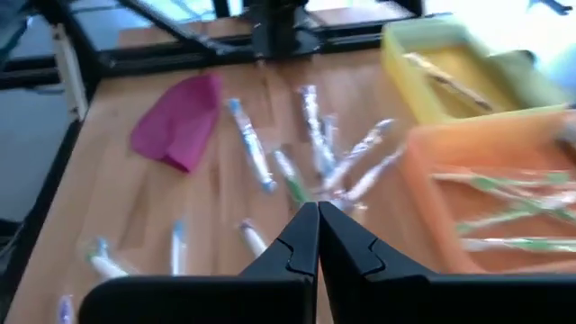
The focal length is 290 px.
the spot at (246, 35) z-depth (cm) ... 59
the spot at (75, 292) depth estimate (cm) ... 32
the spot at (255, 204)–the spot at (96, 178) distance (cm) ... 23
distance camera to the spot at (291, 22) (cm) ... 53
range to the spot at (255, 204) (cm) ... 38
